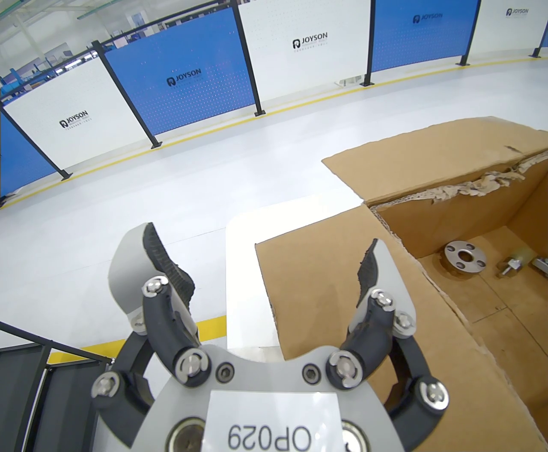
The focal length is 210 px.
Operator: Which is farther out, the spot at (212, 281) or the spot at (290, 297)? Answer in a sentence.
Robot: Ranking the spot at (212, 281) and the spot at (290, 297) by depth, the farther comes out as the spot at (212, 281).
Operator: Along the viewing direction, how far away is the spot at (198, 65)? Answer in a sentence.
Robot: From the lens, the spot at (198, 65) is about 2.09 metres away.
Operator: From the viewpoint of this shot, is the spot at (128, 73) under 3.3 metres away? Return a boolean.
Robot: true
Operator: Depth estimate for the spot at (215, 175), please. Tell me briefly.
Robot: The depth of the spot at (215, 175) is 1.80 metres.
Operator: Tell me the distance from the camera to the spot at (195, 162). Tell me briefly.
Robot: The spot at (195, 162) sits 2.03 metres from the camera.
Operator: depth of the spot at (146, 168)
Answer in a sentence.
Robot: The estimated depth of the spot at (146, 168) from the camera is 2.17 metres.
